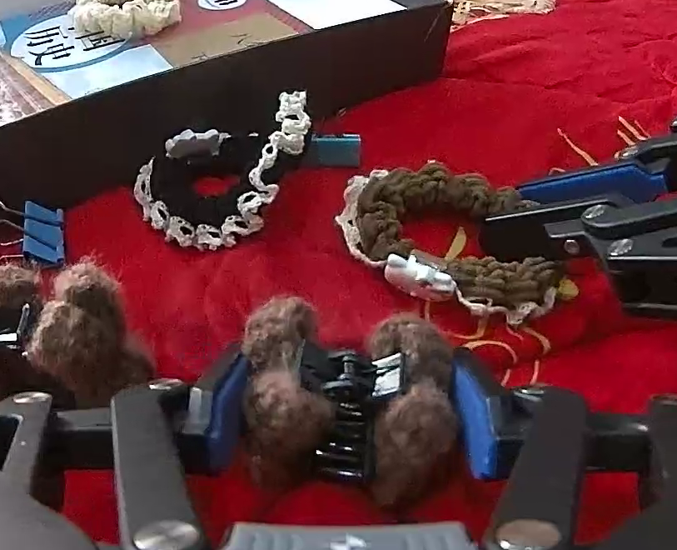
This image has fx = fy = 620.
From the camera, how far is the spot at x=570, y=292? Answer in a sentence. The camera is separated from the spot at x=570, y=292 by 19.8 centimetres.
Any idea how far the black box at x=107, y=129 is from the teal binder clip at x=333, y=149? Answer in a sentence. Taking depth into account, the black box at x=107, y=129 and the teal binder clip at x=333, y=149 are 8.8 centimetres apart.
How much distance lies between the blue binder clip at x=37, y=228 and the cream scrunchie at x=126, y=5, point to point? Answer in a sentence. The actual distance between the blue binder clip at x=37, y=228 and the cream scrunchie at x=126, y=5 is close to 16.3 centimetres.
